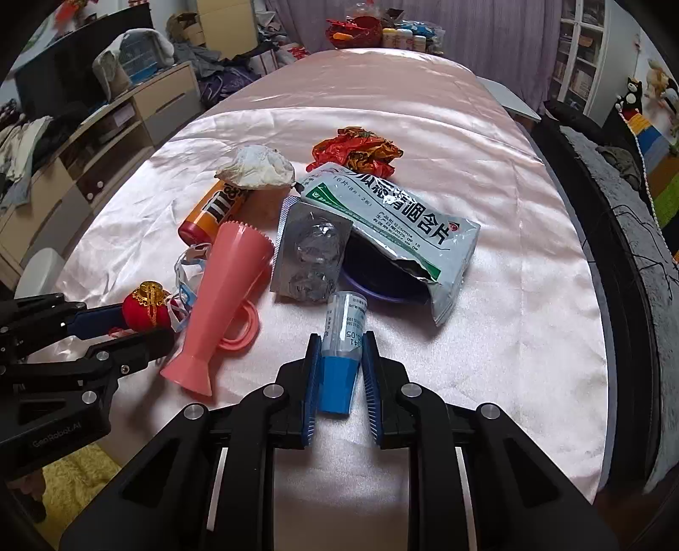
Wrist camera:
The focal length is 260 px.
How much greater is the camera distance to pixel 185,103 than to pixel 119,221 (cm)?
92.4 cm
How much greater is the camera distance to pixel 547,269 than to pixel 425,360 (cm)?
2.3 cm
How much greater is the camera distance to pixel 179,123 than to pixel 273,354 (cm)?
104.3 cm
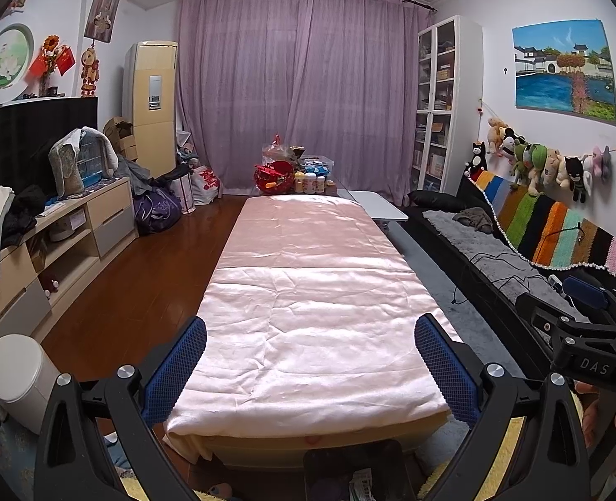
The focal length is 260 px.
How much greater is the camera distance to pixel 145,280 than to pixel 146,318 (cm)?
24.5 cm
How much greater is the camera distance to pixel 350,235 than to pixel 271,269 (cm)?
21.0 cm
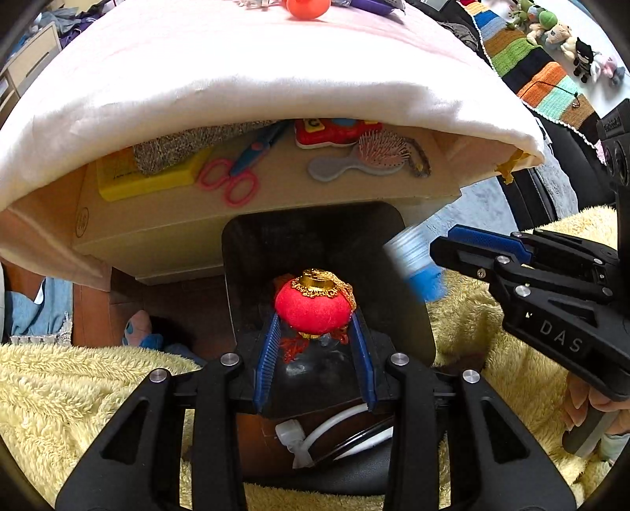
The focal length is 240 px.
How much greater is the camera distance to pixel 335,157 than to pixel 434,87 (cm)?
15.0 cm
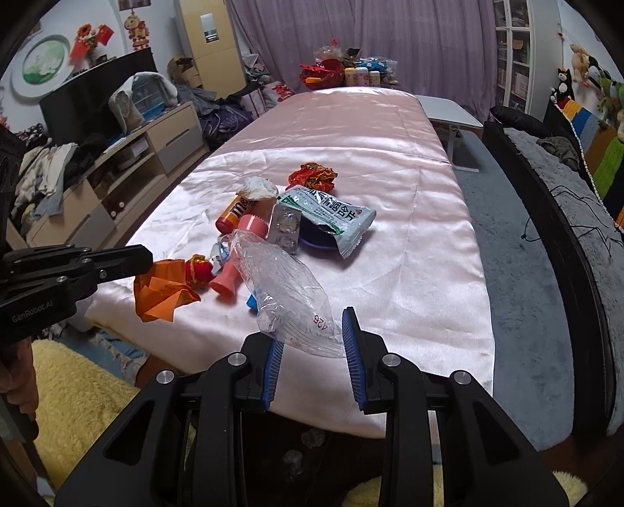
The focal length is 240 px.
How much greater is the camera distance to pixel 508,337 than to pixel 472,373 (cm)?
32.6 cm
